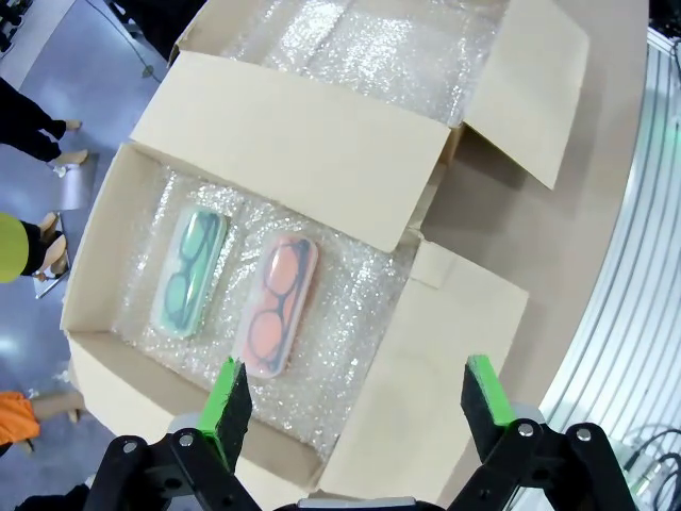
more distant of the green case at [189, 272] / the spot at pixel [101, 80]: the spot at pixel [101, 80]
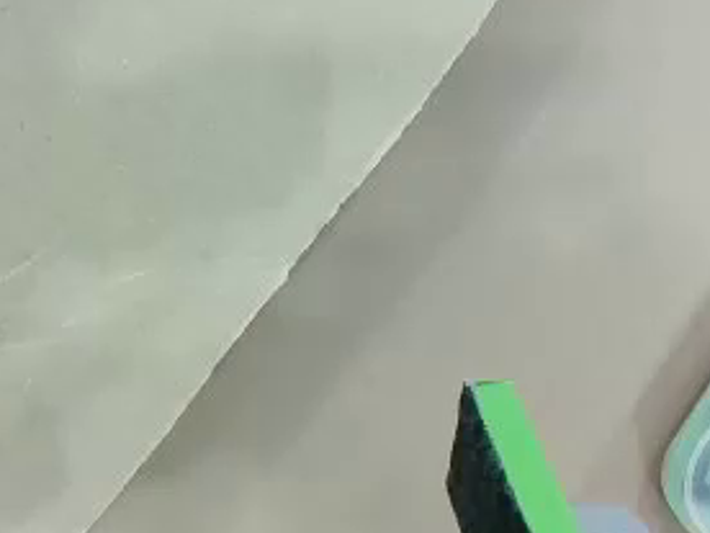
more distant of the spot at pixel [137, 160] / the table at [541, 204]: the table at [541, 204]
